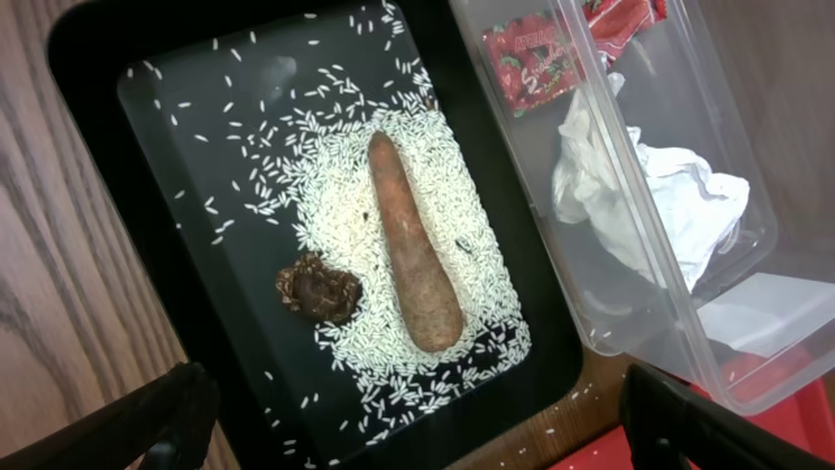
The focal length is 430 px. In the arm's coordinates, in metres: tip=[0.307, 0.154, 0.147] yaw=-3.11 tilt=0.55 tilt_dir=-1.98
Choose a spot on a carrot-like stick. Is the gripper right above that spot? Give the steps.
Carrot-like stick: pixel (411, 248)
Where the gripper would land: (346, 304)
Offset right in the picture: about 0.032 m
Offset up in the picture: about 0.032 m
Picture right, in the arm's axes = (cos(yaw), sin(yaw)) = (cos(-3.11), sin(-3.11)) = (-1.000, -0.032)
Picture up, in the arm's axes = (-sin(yaw), cos(yaw)) = (0.032, -1.000)
Move = offset right * picture right + offset up * picture up = 0.032 * (-1.000, -0.032) + 0.032 * (0.032, -1.000) = (-0.031, -0.033) m
Target = tip + move = (0.307, 0.154) + (-0.031, -0.033) = (0.276, 0.121) m
Length of the move = sqrt((-0.031)^2 + (-0.033)^2) = 0.045 m
Lined up (within 0.02 m)? 0.045 >= 0.02, so no
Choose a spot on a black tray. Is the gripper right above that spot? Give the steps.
Black tray: pixel (90, 78)
Where the gripper would land: (346, 304)
Offset right in the picture: about -0.134 m
Offset up in the picture: about 0.118 m
Picture right, in the arm's axes = (cos(yaw), sin(yaw)) = (cos(-3.11), sin(-3.11)) = (-1.000, -0.032)
Picture up, in the arm's axes = (-sin(yaw), cos(yaw)) = (0.032, -1.000)
Move = offset right * picture right + offset up * picture up = -0.134 * (-1.000, -0.032) + 0.118 * (0.032, -1.000) = (0.138, -0.114) m
Target = tip + move = (0.307, 0.154) + (0.138, -0.114) = (0.445, 0.040) m
Length of the move = sqrt(0.138^2 + (-0.114)^2) = 0.179 m
Lined up (within 0.02 m)? 0.179 >= 0.02, so no
